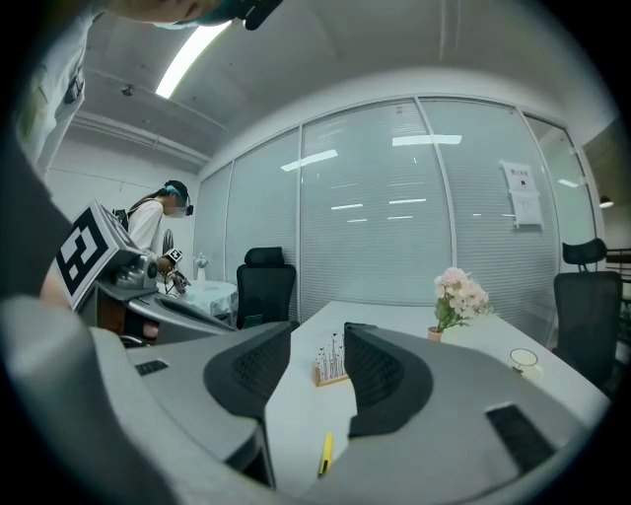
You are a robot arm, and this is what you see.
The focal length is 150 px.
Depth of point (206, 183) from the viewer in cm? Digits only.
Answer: 220
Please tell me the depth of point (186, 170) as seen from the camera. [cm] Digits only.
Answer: 222
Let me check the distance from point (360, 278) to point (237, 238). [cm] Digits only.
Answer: 144
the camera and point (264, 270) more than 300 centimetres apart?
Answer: no
